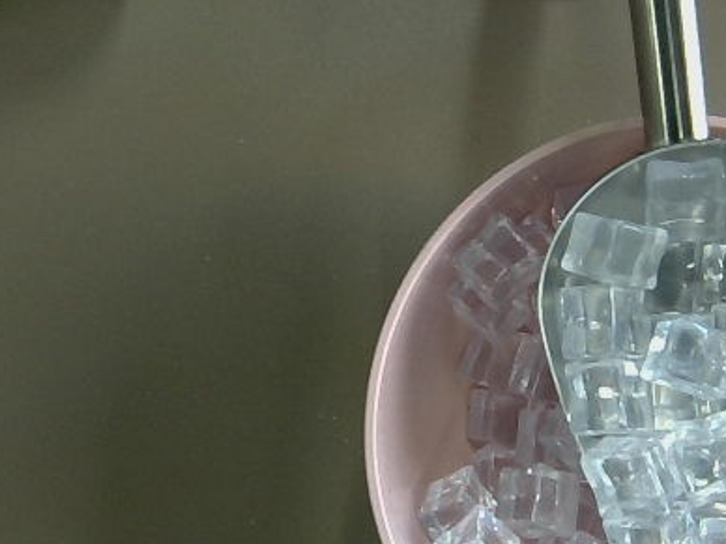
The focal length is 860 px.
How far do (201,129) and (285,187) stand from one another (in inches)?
1.68

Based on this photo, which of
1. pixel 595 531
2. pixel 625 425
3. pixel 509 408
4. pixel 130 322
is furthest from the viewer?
pixel 130 322

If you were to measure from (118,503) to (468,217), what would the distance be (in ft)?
0.618

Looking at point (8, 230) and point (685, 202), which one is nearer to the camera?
point (685, 202)

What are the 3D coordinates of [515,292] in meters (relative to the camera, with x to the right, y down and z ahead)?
(0.054, 0.007, 0.302)

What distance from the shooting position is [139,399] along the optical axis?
356 millimetres

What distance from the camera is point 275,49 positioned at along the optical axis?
1.234 feet

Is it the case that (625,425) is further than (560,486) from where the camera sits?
No

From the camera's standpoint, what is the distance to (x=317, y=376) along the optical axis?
356mm

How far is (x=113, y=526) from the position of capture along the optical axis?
349 millimetres

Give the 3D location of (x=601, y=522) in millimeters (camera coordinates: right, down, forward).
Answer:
(81, 86, 286)

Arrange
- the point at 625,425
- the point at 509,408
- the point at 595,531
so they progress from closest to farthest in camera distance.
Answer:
the point at 625,425, the point at 595,531, the point at 509,408

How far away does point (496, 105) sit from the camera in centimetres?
37.2

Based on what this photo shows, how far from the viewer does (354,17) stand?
0.378m

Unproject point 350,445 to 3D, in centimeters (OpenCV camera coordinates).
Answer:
(-0.5, 7.1, 35.2)

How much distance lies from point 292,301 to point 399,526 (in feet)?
0.397

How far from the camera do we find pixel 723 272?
0.271 m

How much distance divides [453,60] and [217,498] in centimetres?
20.8

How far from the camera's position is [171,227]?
0.365 m

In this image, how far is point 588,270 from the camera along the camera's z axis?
27.2cm

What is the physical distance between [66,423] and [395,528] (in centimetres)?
15.9

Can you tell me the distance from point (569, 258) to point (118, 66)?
21.2cm

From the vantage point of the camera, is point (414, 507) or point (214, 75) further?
point (214, 75)
